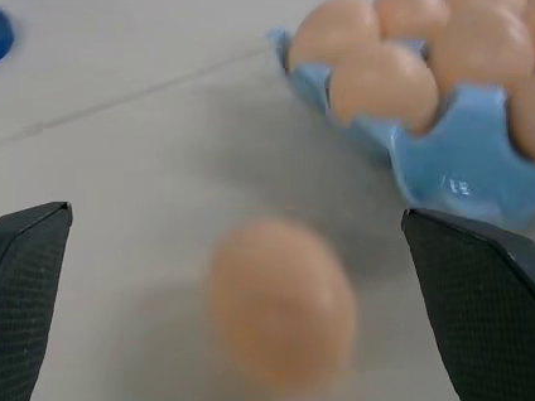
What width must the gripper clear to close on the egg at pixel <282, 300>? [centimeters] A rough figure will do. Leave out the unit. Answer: 4
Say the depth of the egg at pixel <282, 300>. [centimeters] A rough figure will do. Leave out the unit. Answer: 11
